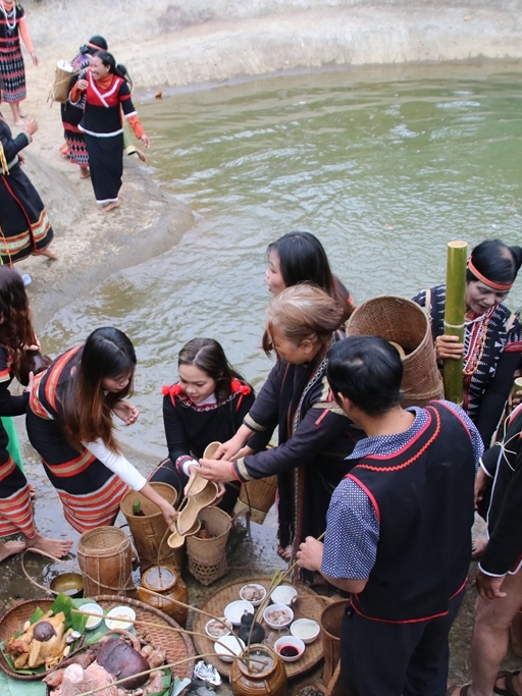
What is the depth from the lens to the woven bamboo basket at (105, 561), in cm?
370.3
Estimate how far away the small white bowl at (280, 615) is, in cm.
363.3
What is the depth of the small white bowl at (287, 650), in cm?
348.2
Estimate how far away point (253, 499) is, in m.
4.195
